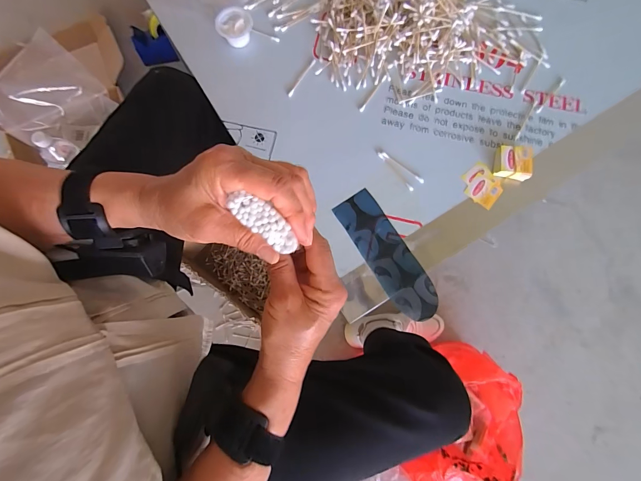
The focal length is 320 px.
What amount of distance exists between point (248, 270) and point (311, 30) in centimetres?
54.1

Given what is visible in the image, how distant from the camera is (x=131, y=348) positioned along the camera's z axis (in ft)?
0.86

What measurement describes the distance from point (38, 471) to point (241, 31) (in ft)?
1.75

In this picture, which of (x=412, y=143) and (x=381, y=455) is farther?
(x=412, y=143)

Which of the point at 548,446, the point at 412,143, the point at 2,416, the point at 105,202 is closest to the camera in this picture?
the point at 2,416

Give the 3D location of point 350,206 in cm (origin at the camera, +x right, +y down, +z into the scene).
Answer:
(4.2, -4.9, 45.3)

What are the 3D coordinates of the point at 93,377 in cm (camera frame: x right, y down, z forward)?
(-14.3, 8.6, 20.0)

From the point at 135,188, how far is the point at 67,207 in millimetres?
54

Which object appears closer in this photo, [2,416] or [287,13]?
[2,416]

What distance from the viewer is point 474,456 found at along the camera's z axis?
707mm

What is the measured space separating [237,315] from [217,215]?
0.69 m

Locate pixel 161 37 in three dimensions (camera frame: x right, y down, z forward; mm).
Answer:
(-451, -575, 901)

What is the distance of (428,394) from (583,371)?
2.500 feet

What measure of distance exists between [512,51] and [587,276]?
0.72 m

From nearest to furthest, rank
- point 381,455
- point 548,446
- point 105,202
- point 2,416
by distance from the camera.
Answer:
point 2,416 < point 105,202 < point 381,455 < point 548,446

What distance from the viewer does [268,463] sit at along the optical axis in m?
0.24

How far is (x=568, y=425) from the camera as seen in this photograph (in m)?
0.83

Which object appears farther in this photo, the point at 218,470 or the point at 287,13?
the point at 287,13

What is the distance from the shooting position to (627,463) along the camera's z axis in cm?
82.1

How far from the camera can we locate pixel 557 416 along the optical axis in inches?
32.49

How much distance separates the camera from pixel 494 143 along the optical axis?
47.0cm

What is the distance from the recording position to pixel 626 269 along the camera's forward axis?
35.38 inches

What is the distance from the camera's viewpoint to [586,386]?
847 mm
